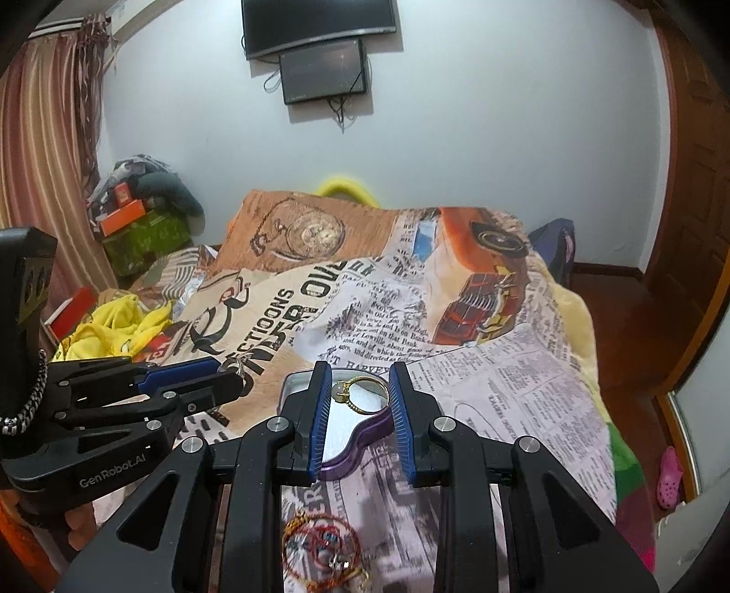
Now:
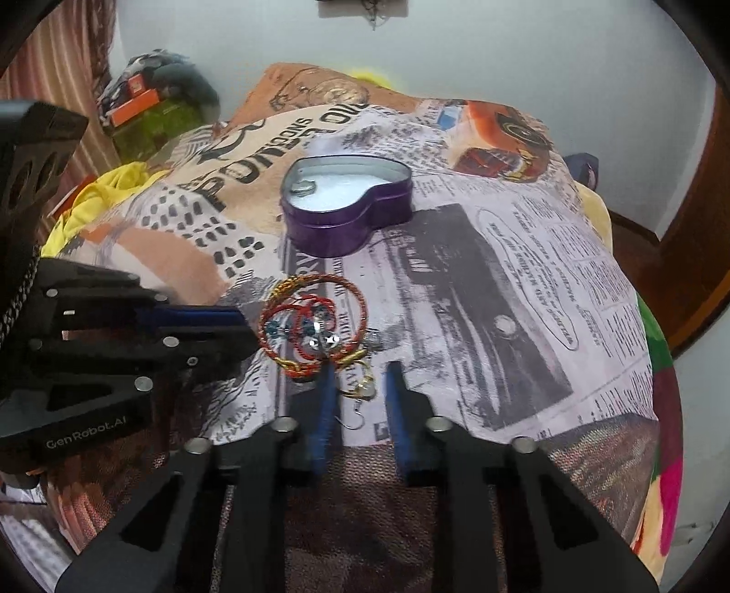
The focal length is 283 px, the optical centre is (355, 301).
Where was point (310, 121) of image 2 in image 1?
[291, 294]
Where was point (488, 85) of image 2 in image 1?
[457, 173]
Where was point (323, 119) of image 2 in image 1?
[304, 290]
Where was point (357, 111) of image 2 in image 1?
[335, 274]
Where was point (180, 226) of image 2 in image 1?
hidden
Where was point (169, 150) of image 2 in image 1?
[158, 271]
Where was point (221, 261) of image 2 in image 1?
hidden
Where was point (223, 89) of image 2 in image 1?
[206, 200]
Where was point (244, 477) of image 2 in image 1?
on the gripper
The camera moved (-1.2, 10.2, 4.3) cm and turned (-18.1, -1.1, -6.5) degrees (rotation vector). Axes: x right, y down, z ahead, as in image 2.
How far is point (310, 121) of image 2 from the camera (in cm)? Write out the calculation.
In image 1: (291, 294)
Lens distortion: too large to triangulate
Estimated depth ~ 31.8 cm
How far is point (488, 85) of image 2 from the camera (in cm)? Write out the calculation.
In image 1: (457, 173)
Lens distortion: too large to triangulate
Estimated depth ~ 91.1 cm
